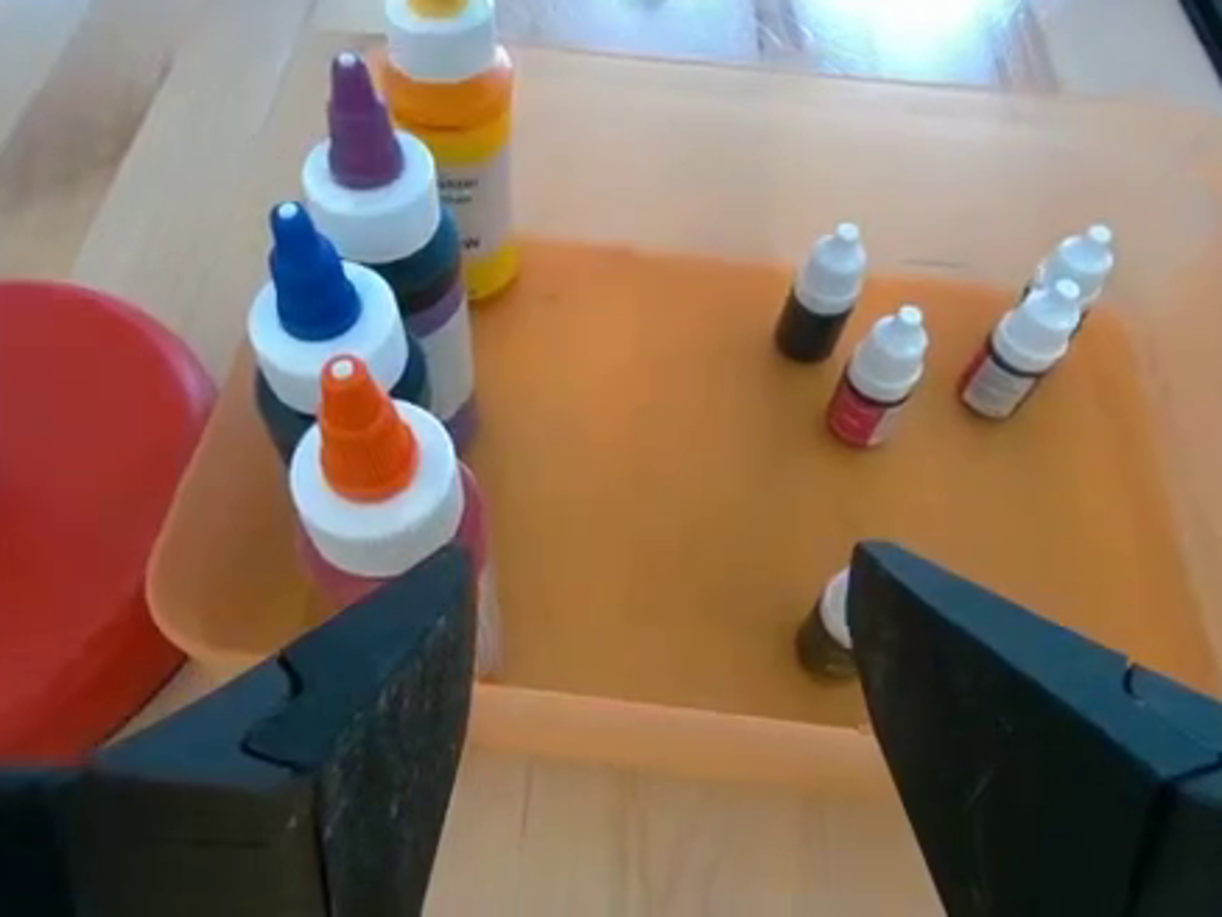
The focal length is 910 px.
Would you be wrong to say the orange cap at column 367, row 440 is in neither the centre nor the right of the picture?
no

Would a gripper nudging the orange translucent tray at column 1195, row 507 straight to the image's closest side edge push it left or right?
right

